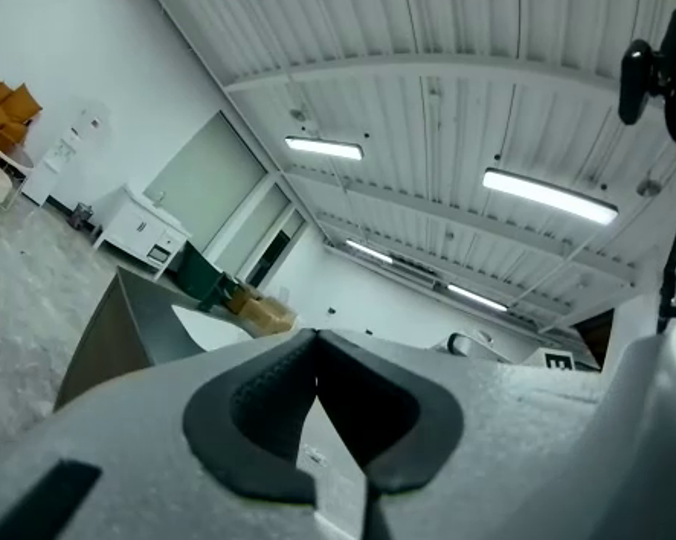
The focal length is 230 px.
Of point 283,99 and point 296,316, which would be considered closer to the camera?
point 283,99

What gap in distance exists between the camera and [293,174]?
13.248ft

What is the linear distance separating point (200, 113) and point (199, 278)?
2516mm

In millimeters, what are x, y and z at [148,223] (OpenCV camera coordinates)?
(-2347, -476, 2289)

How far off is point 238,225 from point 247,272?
1.148m

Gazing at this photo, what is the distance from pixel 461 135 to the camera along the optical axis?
5.895ft

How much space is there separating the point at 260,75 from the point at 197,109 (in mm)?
1164

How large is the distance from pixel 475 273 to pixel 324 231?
12.072ft

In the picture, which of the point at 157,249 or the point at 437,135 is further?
the point at 157,249

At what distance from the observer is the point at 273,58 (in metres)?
1.833

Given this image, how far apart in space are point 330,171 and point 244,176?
1.640m

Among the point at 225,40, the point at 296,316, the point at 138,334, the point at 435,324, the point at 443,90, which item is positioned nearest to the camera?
the point at 138,334

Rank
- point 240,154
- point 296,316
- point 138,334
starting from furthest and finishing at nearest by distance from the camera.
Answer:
1. point 296,316
2. point 240,154
3. point 138,334

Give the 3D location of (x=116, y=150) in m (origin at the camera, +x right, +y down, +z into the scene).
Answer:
(-2.752, -1.343, 1.846)

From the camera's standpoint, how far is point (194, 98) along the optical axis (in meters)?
2.295

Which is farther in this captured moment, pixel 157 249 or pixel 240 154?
pixel 240 154

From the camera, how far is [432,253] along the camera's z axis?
4.440m

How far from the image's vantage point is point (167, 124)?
2.197 m

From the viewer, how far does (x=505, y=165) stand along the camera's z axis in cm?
183.8

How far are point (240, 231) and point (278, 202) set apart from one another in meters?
1.114

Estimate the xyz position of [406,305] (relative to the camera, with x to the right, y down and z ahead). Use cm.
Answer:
(169.1, 91.2, 575.4)

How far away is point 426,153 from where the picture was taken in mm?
2214

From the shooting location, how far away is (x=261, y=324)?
3.642m
